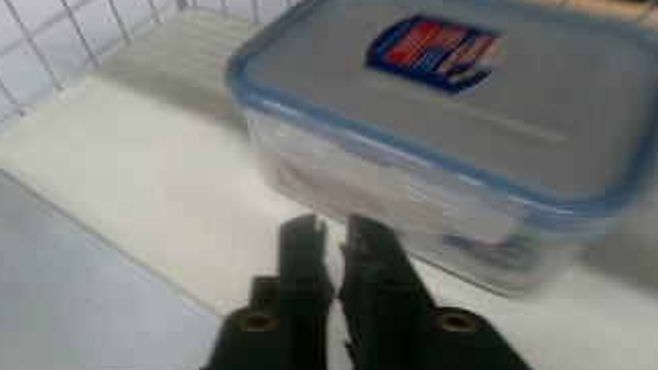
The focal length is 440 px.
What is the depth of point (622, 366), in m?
0.125
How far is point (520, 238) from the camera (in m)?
0.114
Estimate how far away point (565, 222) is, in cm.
10.1
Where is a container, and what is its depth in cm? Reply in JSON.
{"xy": [470, 122], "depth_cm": 11.7}
